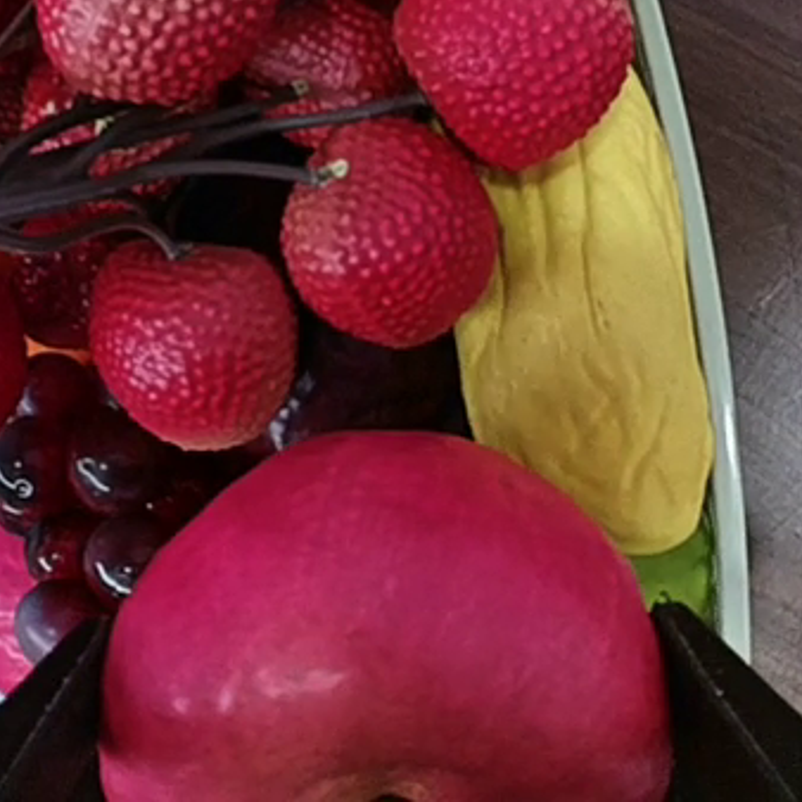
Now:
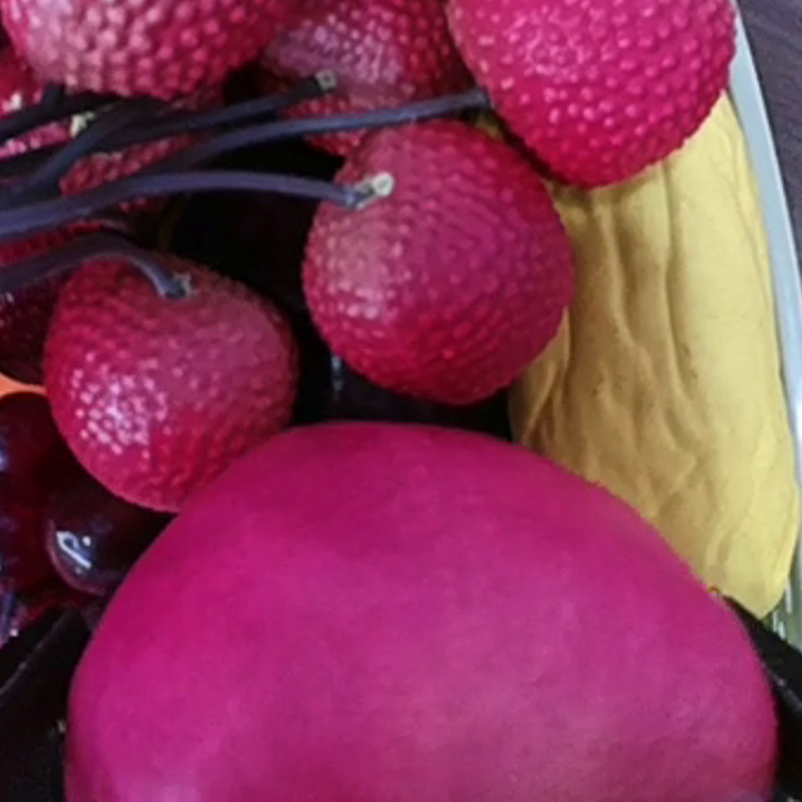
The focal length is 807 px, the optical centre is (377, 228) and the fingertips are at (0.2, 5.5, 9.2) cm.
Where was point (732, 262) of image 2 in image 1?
[641, 231]
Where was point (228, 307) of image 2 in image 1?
[231, 264]
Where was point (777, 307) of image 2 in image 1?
[689, 272]
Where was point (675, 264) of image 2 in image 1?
[589, 232]
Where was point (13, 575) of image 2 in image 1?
[40, 501]
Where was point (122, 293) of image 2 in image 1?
[141, 261]
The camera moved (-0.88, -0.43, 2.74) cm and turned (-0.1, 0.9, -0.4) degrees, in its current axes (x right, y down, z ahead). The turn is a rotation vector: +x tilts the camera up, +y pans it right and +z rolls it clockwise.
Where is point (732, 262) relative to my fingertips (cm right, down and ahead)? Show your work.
Match in image 1: (641, 231)
Lens distortion: too large to triangulate
Estimated depth ≈ 11.9 cm
Right of the camera ≈ 5.6 cm
Down from the camera ≈ 0.5 cm
From the fingertips = (right, down, depth) - fingertips = (5.6, 0.5, 11.9) - (0.2, 5.5, 9.2) = (5.4, -5.0, 2.7) cm
Between the fingers? no
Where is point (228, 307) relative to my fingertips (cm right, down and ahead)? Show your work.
Match in image 1: (231, 264)
Lens distortion: small
With the camera's turn undone = (231, 264) rotated by (0.1, -0.9, 0.4) degrees = (218, 262)
Shift in y = 262 - 307 = -45 px
Pixels from centre = 262 - 228 = 34 px
Depth = (focal length · move down - pixels from centre · move ahead) / shift = (807 · (-0.43) - 34 · 2.74) / (-45) = (-347.01 - 93.16) / (-45) = -440.17 / (-45) = 9.8 cm
Right of the camera = (x - centre x) · depth / focal length = (228 - 377) · 9.8 / 807 = -1.8 cm
Down from the camera = (y - centre y) · depth / focal length = (307 - 228) · 9.8 / 807 = 1.0 cm
From the fingertips = (right, down, depth) - fingertips = (-1.8, 1.0, 9.8) - (0.2, 5.5, 9.2) = (-2.0, -4.5, 0.6) cm
Between the fingers? no
